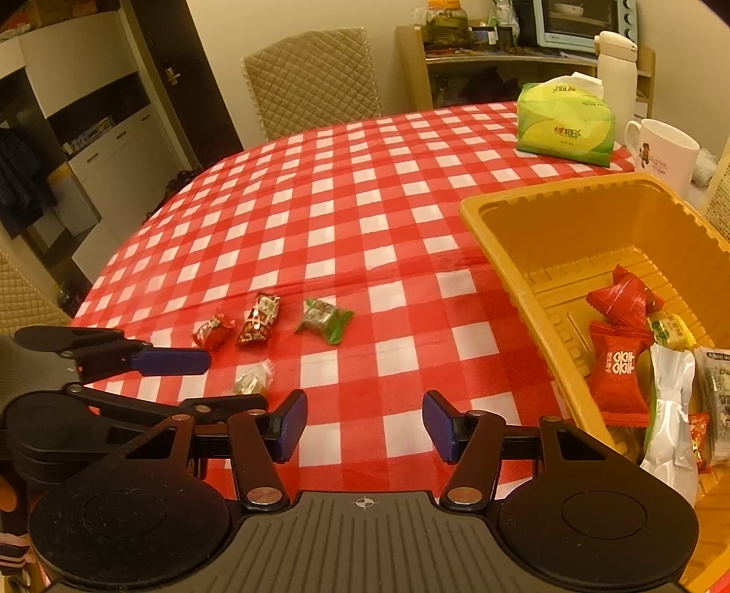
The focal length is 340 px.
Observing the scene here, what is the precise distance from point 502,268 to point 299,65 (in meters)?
1.131

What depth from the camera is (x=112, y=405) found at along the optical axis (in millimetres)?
111

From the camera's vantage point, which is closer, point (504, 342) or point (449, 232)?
point (504, 342)

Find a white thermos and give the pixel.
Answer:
(616, 68)

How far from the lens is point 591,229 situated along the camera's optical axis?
235mm

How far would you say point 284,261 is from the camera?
1.082 feet

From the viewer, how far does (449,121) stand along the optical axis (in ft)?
1.656

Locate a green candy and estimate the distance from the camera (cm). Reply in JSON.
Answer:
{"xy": [325, 318], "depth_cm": 25.1}

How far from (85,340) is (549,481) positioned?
226 mm

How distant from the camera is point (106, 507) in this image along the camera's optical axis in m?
0.042

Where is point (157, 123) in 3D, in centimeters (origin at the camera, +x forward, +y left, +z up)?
(224.5, 182.4, 169.3)

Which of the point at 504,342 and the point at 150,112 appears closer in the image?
the point at 504,342

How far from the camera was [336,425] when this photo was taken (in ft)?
0.688

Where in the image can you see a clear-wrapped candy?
(250,380)

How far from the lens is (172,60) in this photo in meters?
2.002

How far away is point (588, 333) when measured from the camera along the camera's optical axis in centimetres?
20.7

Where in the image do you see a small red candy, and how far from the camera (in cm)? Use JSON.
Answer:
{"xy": [212, 330], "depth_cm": 26.5}

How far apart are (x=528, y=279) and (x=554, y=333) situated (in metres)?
0.118

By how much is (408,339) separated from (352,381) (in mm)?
49

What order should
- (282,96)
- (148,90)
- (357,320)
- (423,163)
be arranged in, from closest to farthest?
(357,320) < (423,163) < (282,96) < (148,90)

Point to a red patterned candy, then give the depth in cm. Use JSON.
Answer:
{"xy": [259, 318], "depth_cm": 26.4}

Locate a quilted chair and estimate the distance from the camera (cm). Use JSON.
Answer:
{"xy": [310, 77], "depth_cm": 93.8}

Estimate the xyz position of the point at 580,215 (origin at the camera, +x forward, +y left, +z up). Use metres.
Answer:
(0.228, -0.175, 0.081)
